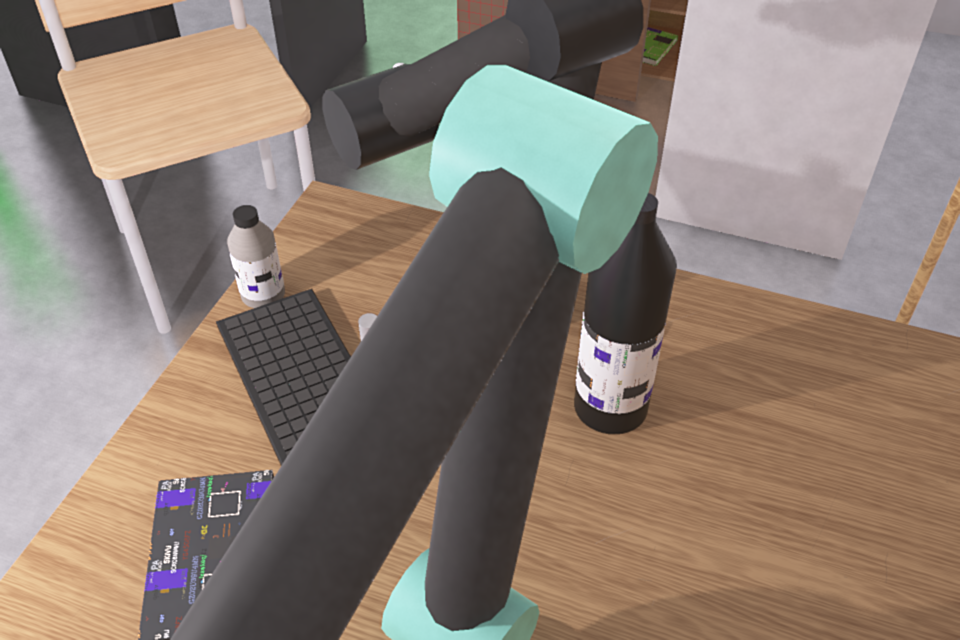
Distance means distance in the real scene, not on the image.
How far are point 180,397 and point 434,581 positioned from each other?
0.512 meters

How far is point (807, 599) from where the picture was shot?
38.81 inches

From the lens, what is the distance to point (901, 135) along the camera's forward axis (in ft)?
8.855

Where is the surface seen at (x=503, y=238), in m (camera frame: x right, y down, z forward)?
(0.013, -0.044, 0.529)

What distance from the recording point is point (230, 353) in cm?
119.8

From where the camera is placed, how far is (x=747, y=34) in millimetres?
2037

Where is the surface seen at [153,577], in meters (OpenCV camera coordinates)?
(-0.323, 0.255, 0.964)

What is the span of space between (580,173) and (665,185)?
1910mm

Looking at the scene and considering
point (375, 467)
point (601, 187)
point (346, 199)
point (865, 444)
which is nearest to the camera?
point (375, 467)

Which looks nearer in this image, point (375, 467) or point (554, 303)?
point (375, 467)

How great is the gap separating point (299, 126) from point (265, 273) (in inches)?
32.51

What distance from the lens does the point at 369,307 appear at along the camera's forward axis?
4.167 feet

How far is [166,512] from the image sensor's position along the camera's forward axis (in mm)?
1015

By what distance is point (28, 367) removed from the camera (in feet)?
6.927

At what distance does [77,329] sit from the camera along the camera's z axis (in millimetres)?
2189

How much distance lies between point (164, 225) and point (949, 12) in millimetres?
2429

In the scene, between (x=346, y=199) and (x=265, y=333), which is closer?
(x=265, y=333)
